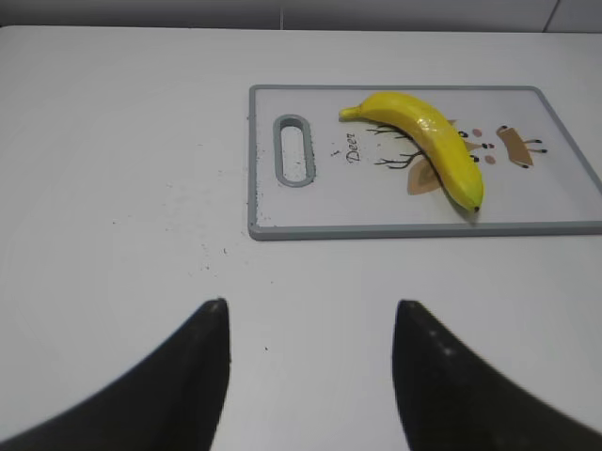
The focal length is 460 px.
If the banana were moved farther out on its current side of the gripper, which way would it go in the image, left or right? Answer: right
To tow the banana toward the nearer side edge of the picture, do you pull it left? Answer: no
